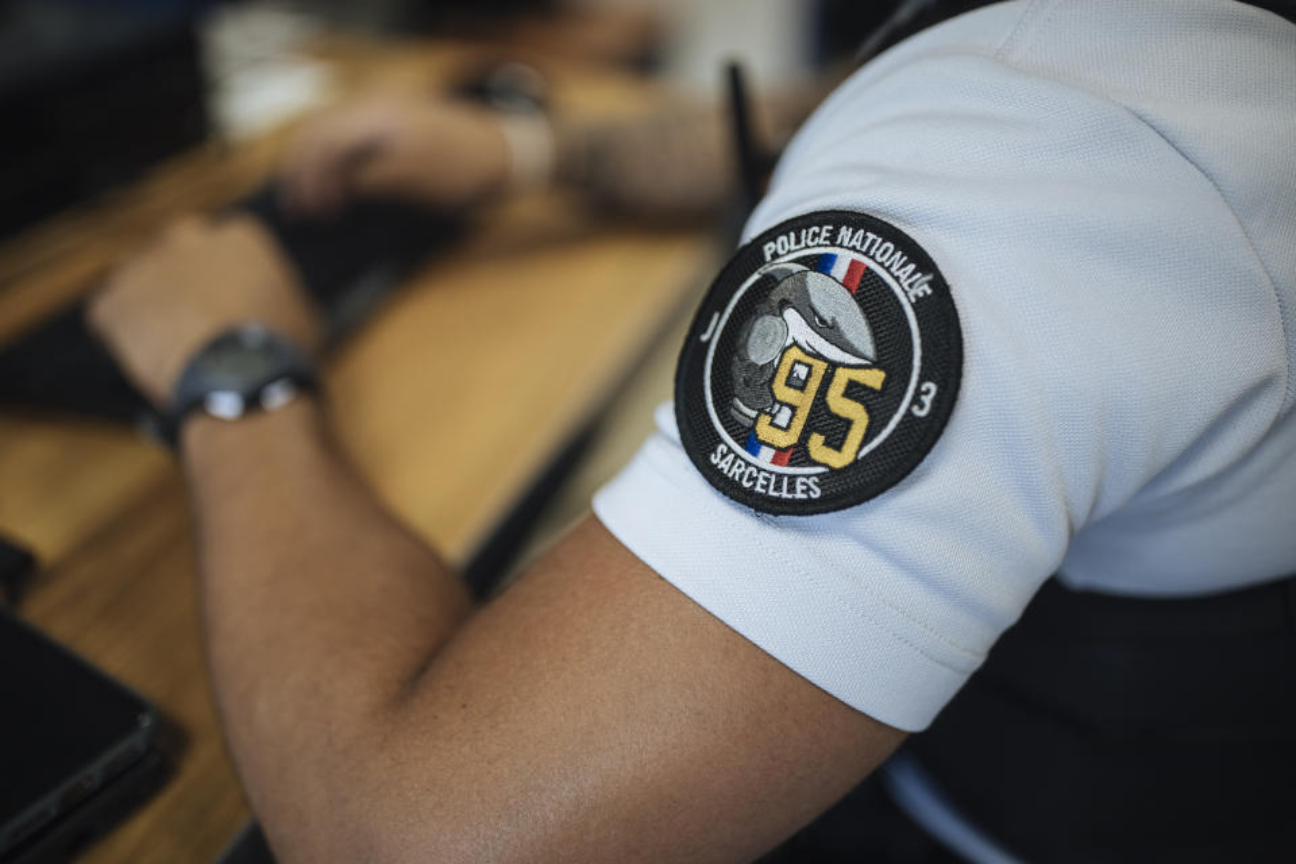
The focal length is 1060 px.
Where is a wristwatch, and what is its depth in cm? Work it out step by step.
Location: (238, 378)
Edge pixels: (162, 415), (301, 353)
Apparent size = √((301 − 162)² + (415 − 353)²) = 152 px
True size ≈ 6.2 cm
Depth = focal length × true size ÷ apparent size = 1060 × 6.2 ÷ 152 = 43.2 cm
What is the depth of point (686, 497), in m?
0.305
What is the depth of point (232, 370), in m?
0.430
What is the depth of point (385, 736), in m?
0.320
